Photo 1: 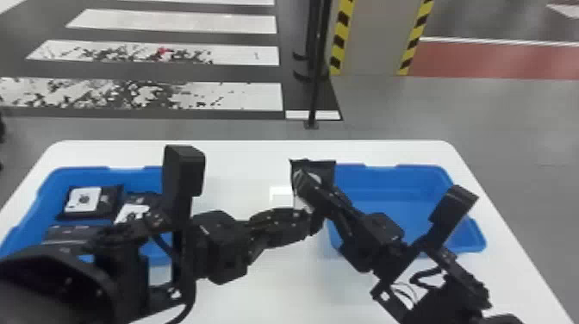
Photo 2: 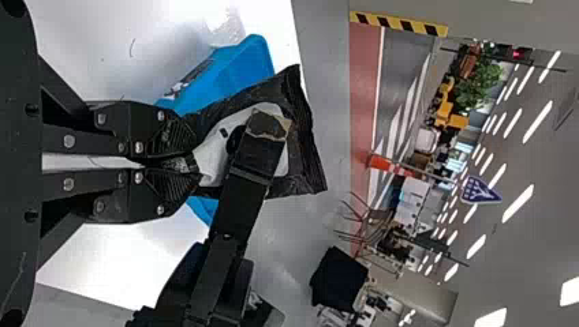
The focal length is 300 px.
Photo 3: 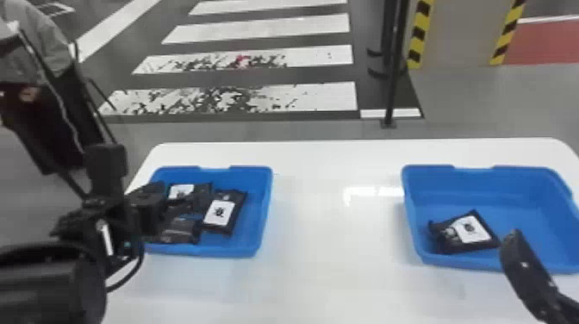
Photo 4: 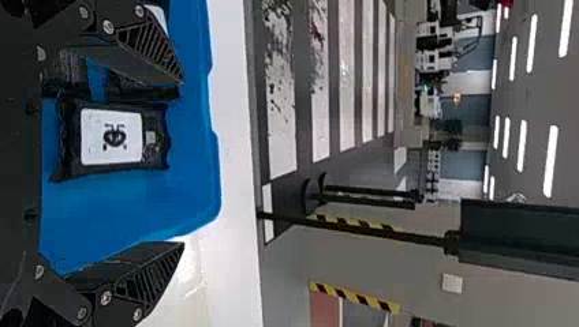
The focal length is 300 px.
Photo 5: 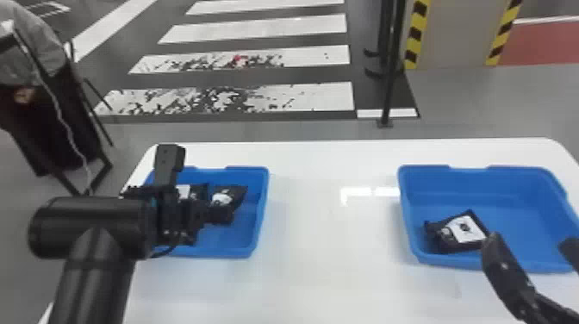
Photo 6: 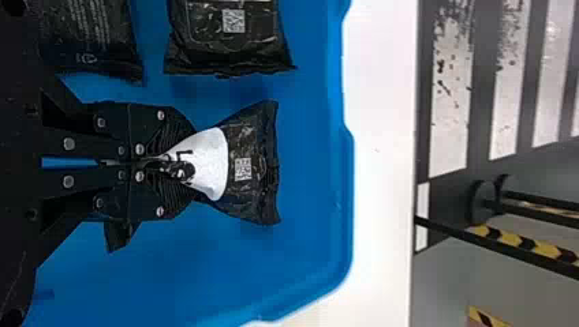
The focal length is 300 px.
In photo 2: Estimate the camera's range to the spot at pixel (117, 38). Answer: Approximately 0.33 m.
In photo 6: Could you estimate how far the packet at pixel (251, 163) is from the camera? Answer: Approximately 0.21 m.
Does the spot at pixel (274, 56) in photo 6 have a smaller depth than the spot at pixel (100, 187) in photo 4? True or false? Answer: True.
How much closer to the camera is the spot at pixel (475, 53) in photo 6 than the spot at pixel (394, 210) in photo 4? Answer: 0.85 m.
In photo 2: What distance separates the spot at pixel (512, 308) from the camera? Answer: Approximately 4.06 m.
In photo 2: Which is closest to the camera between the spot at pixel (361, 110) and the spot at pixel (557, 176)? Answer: The spot at pixel (361, 110).
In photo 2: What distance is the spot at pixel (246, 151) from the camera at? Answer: Approximately 0.19 m.
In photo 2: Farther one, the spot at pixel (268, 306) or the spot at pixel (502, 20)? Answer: The spot at pixel (268, 306).
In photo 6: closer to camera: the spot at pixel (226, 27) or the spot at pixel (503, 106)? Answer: The spot at pixel (226, 27).
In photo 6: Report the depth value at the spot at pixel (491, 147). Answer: Approximately 2.08 m.
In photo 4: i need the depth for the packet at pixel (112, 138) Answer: Approximately 0.32 m.
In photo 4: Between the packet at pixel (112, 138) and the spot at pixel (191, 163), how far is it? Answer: Approximately 0.11 m.
